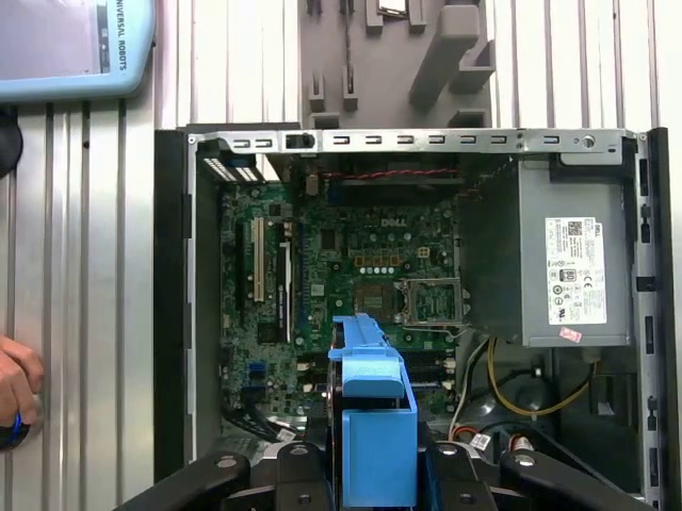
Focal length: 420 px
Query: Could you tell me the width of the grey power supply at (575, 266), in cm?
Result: Just about 15.2 centimeters.
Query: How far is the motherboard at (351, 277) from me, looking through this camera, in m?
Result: The motherboard at (351, 277) sits about 0.443 meters away.
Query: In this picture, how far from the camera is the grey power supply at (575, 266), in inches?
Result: About 12.0 inches from the camera.
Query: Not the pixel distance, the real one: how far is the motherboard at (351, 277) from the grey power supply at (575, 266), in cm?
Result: Around 21.1 centimeters.
